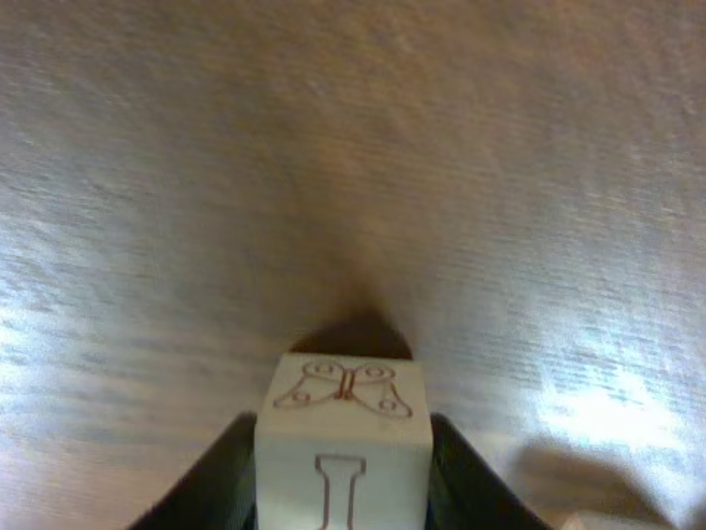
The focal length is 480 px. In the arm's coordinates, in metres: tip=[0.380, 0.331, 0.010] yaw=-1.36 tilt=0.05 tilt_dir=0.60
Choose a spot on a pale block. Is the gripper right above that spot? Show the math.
Pale block: pixel (344, 418)
Going straight down, the gripper lands at: (337, 438)
Offset right in the picture ≈ 0.001 m
Offset up in the picture ≈ 0.011 m
Picture right, in the arm's axes = (cos(yaw), sin(yaw)) = (cos(-1.36), sin(-1.36)) = (0.209, -0.978)
Picture up, in the arm's axes = (-sin(yaw), cos(yaw)) = (0.978, 0.209)
Move = offset right · picture right + offset up · picture up = 0.001 · (0.209, -0.978) + 0.011 · (0.978, 0.209) = (0.011, 0.001) m
Goal = tip + move = (0.380, 0.331) + (0.011, 0.001) = (0.391, 0.332) m
Length of the move = √(0.011² + 0.001²) = 0.011 m
Lined up (within 0.02 m)? 0.011 < 0.02, so yes
